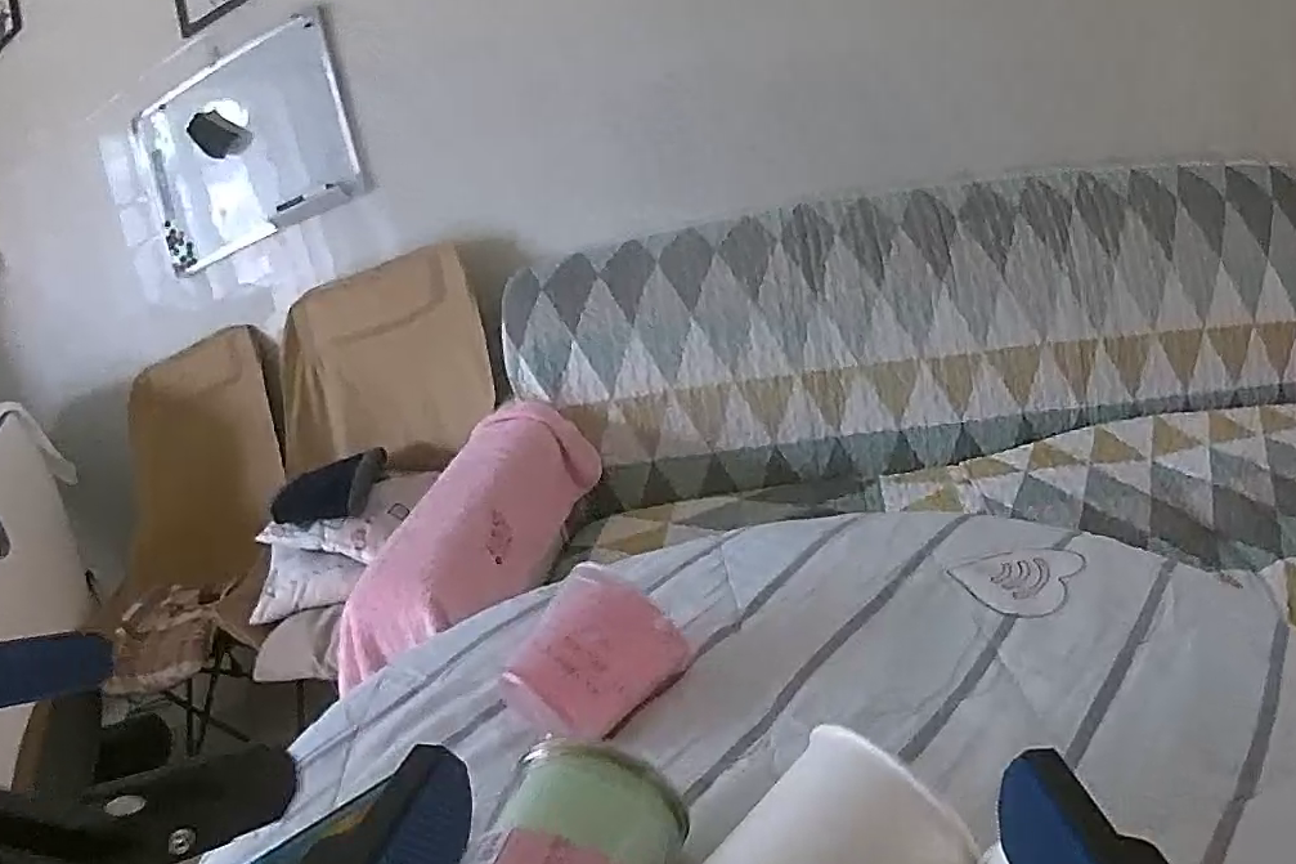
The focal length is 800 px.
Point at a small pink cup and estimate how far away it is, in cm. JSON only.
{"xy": [605, 648], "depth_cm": 34.6}
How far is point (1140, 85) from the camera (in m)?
1.168
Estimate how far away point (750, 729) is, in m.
0.339
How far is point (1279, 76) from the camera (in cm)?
110.1
